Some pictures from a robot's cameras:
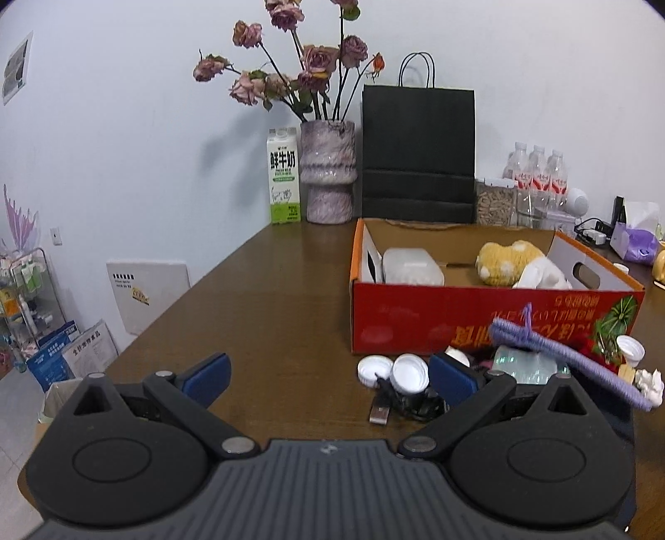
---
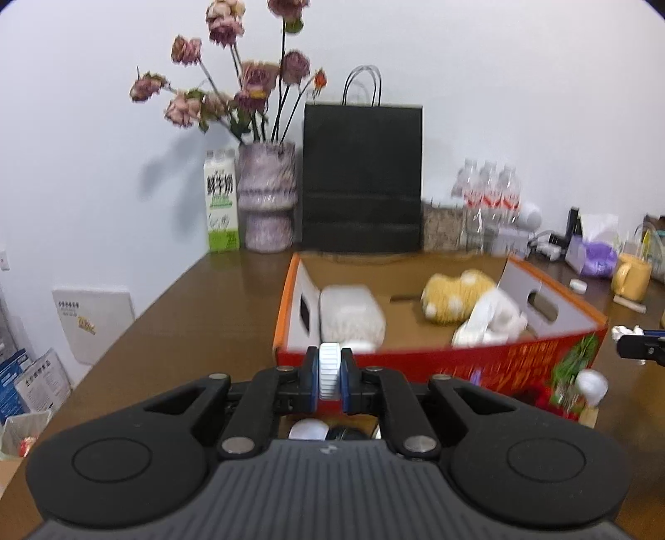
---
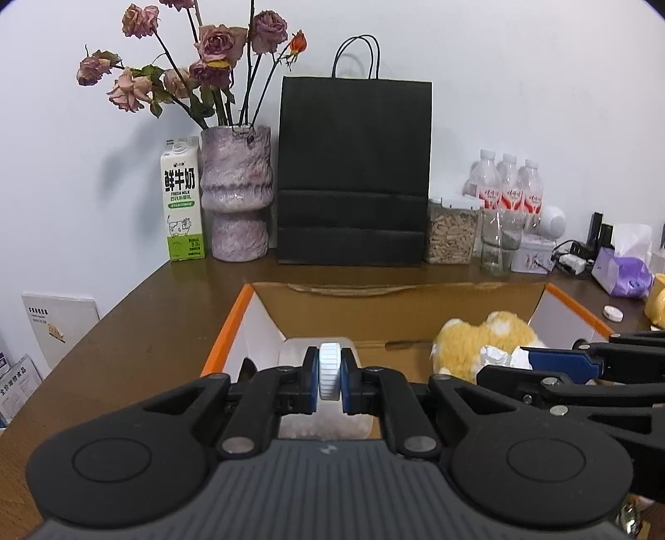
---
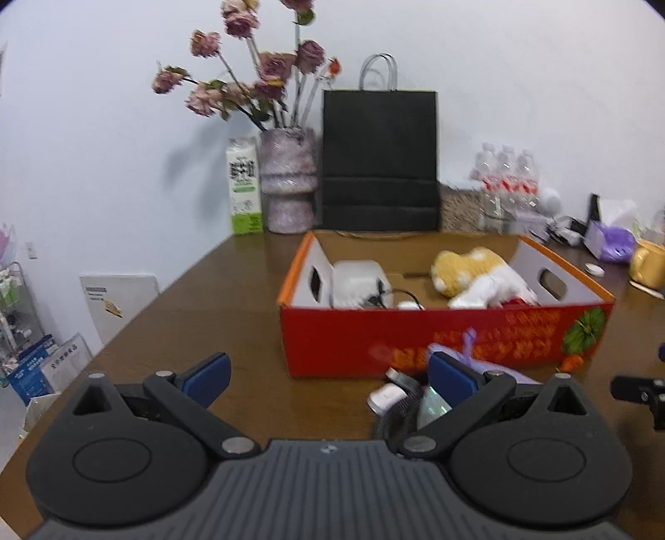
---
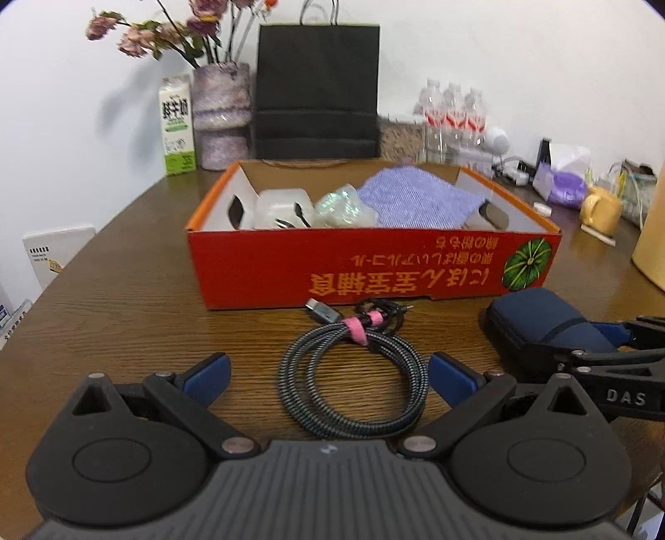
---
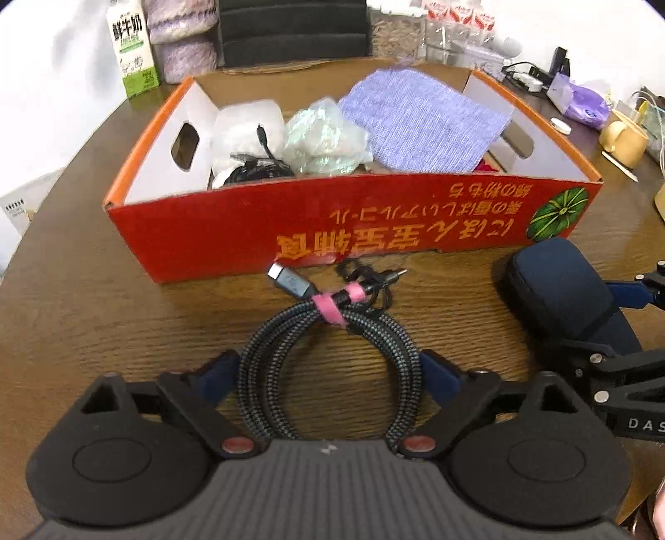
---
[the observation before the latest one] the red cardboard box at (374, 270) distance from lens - 23.3 cm.
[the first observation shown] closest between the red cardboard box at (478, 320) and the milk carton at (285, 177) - The red cardboard box.
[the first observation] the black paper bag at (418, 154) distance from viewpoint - 62.7 cm.
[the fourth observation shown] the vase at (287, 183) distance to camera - 65.4 cm.
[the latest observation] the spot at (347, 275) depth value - 18.9 cm.
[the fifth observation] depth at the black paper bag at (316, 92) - 55.8 cm.
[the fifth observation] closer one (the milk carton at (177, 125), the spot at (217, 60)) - The spot at (217, 60).
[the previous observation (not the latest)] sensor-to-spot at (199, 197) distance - 48.4 cm.
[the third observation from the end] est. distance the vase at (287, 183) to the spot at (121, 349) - 48.4 cm.
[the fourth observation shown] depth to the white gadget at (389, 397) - 22.3 cm.
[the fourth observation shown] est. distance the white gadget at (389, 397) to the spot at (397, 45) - 78.4 cm.
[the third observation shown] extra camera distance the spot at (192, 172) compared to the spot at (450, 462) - 45.1 cm.
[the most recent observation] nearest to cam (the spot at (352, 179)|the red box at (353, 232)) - The spot at (352, 179).
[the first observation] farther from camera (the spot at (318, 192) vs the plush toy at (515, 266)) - The spot at (318, 192).
